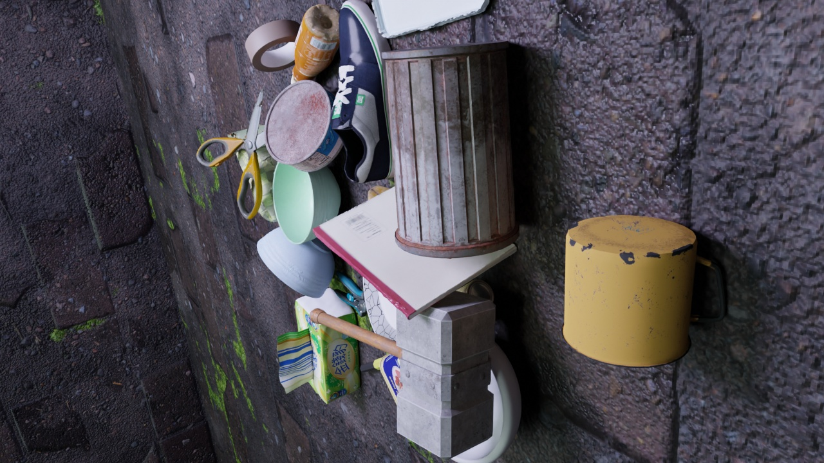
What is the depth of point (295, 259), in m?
1.01
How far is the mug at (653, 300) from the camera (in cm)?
47.3
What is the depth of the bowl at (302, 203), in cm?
98.0
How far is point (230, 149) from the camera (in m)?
1.00
